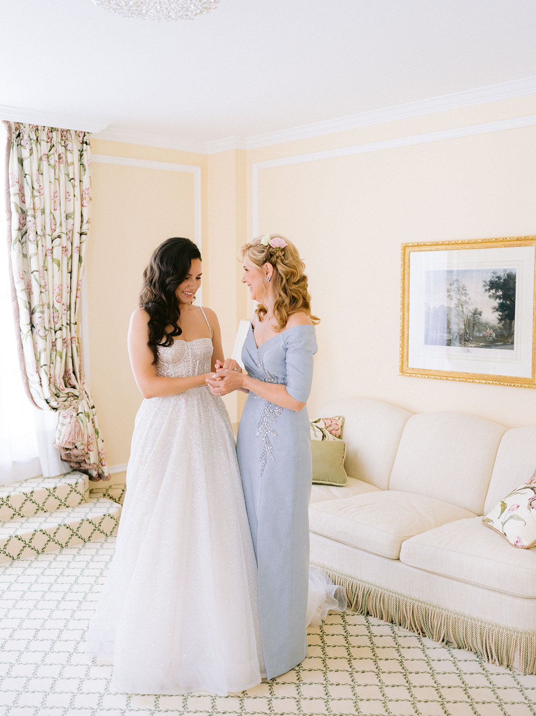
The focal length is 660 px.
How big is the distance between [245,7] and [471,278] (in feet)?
6.79

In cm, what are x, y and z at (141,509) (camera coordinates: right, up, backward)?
(-52, -62, -269)

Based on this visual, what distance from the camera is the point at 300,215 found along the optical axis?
4895 mm

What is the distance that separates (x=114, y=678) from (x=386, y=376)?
8.43 feet

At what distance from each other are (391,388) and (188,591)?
2249mm

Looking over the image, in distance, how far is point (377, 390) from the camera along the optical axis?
177 inches

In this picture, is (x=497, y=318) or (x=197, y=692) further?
(x=497, y=318)

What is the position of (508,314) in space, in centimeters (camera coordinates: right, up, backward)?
(139, 25, -379)

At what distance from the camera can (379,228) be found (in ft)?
14.5

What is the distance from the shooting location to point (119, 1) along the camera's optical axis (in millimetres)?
2311

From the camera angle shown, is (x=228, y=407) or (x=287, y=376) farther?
(x=228, y=407)

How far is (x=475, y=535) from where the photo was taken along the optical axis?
3105 mm

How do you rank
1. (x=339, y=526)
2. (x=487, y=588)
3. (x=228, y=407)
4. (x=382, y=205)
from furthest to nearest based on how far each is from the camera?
(x=228, y=407) → (x=382, y=205) → (x=339, y=526) → (x=487, y=588)

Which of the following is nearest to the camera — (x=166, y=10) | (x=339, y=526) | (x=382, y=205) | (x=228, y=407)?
(x=166, y=10)

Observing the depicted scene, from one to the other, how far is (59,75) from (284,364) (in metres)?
2.13

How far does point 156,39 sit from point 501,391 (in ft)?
8.68

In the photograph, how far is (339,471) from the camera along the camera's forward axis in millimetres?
4020

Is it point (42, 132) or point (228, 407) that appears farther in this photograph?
point (228, 407)

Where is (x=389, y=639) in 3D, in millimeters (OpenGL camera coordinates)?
(582, -1345, -3145)

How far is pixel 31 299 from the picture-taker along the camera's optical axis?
14.5 feet

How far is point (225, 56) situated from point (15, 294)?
214 cm

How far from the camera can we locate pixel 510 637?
284 cm

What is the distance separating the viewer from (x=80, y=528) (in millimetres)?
4312
